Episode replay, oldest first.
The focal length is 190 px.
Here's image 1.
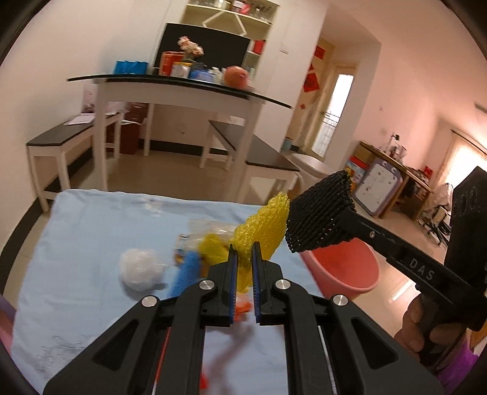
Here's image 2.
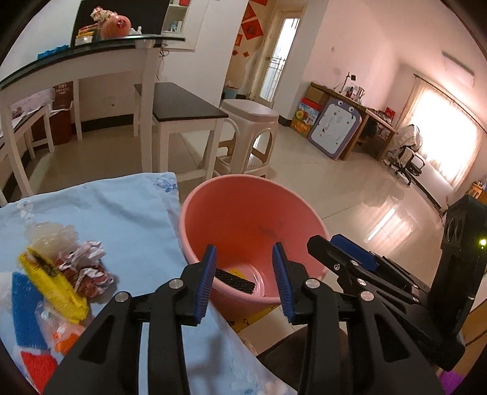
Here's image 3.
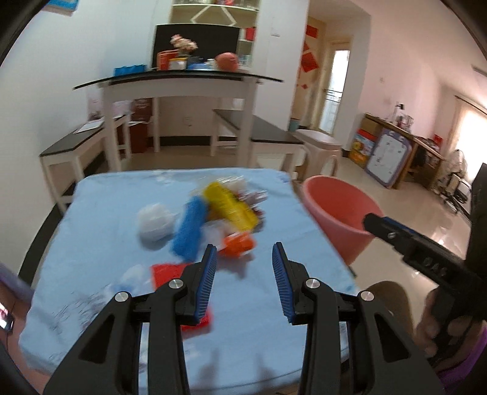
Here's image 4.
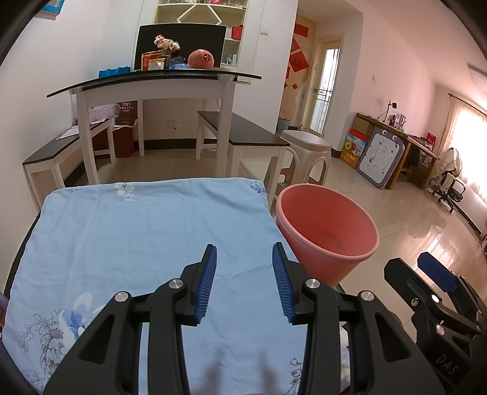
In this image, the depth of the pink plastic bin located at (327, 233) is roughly 17.8 inches.
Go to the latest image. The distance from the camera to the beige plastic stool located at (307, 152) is 38.2 inches.
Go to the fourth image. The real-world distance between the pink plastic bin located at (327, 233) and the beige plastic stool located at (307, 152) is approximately 25.2 inches.
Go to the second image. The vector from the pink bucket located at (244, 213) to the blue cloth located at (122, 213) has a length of 8.7 inches.
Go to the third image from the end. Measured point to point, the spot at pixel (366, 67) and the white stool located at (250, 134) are 125.8 inches apart.
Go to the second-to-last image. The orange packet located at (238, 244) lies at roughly 9.5 inches from the camera.
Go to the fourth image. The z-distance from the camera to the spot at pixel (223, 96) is 24.3 inches.
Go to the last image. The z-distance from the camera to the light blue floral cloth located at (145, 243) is 10.2 inches.
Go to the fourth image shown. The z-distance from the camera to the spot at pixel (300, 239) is 10.5 inches.
